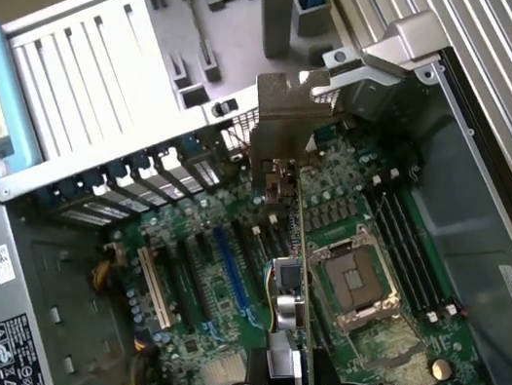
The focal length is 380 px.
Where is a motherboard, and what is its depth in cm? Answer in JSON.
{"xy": [195, 258], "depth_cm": 40.9}
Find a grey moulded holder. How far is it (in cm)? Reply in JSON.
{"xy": [311, 22], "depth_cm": 43.5}
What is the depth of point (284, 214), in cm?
40.5
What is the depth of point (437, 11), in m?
0.46
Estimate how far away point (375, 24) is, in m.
0.46
